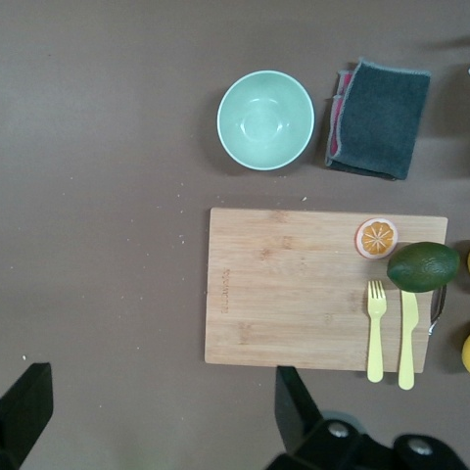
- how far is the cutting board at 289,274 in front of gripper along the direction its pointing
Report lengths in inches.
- Around 14.8 inches forward.
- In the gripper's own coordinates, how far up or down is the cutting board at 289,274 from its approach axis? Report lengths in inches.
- Move the gripper 1.5 inches down.
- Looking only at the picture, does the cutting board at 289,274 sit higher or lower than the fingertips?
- The cutting board at 289,274 is higher in the picture.
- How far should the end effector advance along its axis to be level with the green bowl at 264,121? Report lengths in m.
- Roughly 0.365 meters ahead of the tips.
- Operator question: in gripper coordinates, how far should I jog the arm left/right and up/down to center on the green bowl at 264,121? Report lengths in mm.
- It's 111 millimeters to the right and 173 millimeters up in the gripper's frame.
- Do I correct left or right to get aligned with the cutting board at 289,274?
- From what I can see, right.
